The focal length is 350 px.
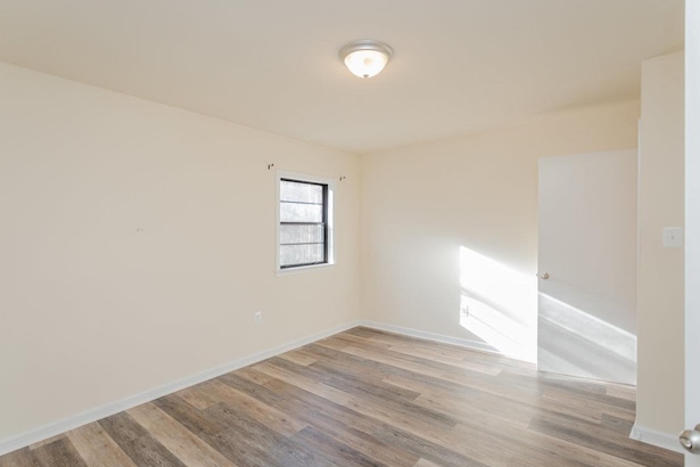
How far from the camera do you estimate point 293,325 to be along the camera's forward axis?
13.8ft

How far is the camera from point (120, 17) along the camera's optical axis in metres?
1.83

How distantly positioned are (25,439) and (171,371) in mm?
969

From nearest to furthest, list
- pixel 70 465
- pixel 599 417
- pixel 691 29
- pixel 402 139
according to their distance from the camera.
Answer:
pixel 691 29 → pixel 70 465 → pixel 599 417 → pixel 402 139

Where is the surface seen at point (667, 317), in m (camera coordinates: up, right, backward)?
(-0.55, 2.08, -2.24)

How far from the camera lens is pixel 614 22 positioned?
6.07 ft

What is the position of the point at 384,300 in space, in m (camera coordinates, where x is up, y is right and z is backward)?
(-0.95, 0.49, -4.92)

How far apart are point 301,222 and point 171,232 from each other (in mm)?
1637

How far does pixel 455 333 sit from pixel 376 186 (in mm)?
2243

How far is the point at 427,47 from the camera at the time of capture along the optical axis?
2.10 m

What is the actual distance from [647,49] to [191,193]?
361 cm

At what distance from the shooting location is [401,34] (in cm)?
197

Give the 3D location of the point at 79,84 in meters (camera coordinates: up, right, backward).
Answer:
(1.10, -2.01, -2.60)

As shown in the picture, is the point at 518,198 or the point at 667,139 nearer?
the point at 667,139

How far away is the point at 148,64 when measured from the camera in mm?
2328

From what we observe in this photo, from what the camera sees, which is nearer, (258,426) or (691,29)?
(691,29)

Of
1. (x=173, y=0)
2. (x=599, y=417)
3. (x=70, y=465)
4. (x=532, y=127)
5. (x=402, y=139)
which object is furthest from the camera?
(x=402, y=139)

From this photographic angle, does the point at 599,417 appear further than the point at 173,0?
Yes

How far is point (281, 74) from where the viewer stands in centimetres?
248

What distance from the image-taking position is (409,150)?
4.62 metres

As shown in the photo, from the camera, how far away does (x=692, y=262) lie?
2.26 ft

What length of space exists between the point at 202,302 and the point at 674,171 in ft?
12.6

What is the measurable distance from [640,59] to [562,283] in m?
1.93
